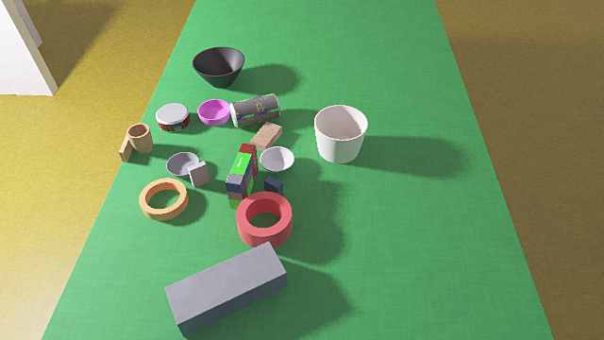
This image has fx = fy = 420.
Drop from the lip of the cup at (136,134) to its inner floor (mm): 59
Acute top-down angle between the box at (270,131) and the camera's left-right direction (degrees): 63
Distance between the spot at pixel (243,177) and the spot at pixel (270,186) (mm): 71
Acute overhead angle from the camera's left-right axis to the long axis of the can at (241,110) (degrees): 20
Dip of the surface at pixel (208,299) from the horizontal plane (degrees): 0
